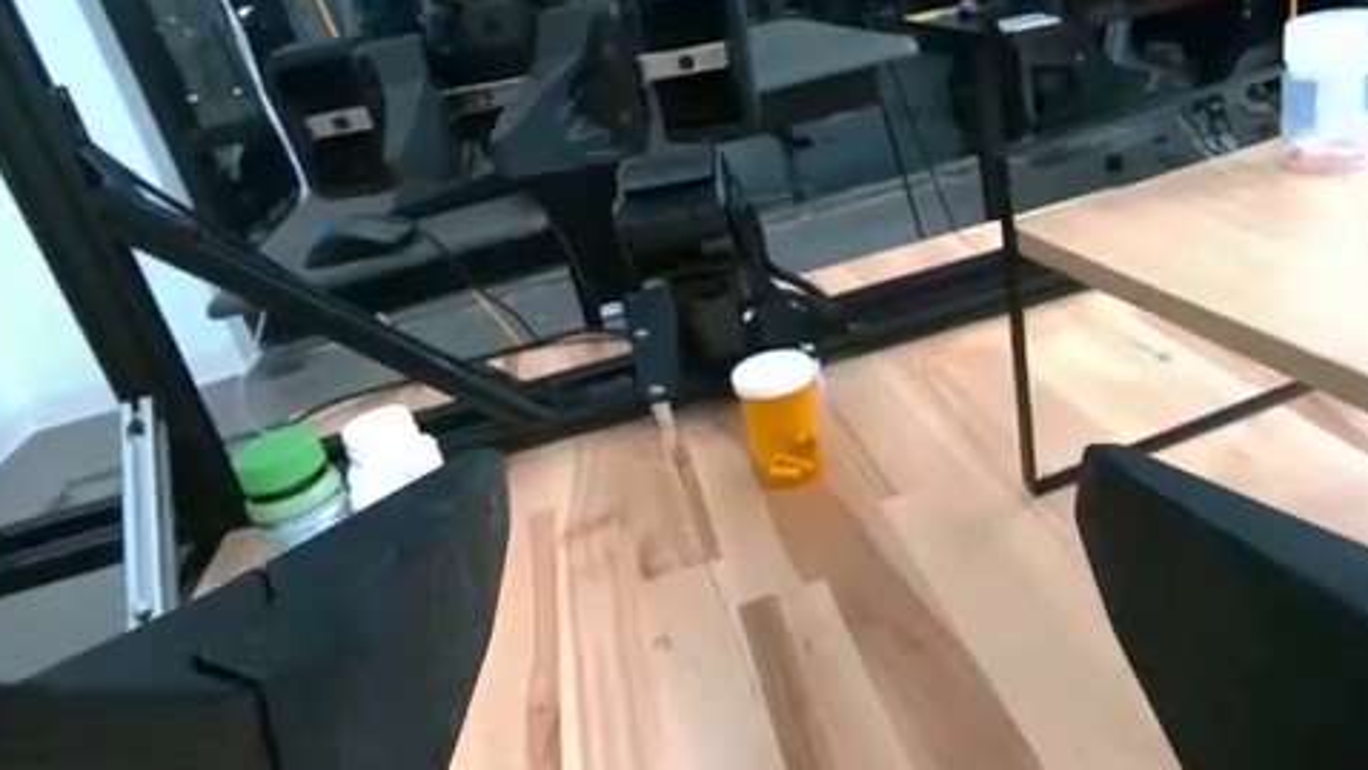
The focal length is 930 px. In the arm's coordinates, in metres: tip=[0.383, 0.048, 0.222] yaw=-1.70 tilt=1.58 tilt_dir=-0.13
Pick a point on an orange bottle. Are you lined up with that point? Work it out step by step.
Orange bottle: pixel (782, 416)
Spot straight below the gripper: below the picture
Error right in the picture ≈ -0.015 m
Error up in the picture ≈ 0.362 m
Picture right, in the arm's axes = (cos(yaw), sin(yaw)) = (cos(-1.70), sin(-1.70)) = (-0.129, -0.992)
Picture up, in the arm's axes = (-sin(yaw), cos(yaw)) = (0.992, -0.129)
Move = error right × picture right + error up × picture up = -0.015 × (-0.129, -0.992) + 0.362 × (0.992, -0.129) = (0.361, -0.032) m
Goal = tip + move = (0.383, 0.048) + (0.361, -0.032) = (0.744, 0.016) m
Distance to move = √(0.361² + (-0.032)²) = 0.362 m
Lined up (within 0.02 m)? 0.362 ≥ 0.02, so no
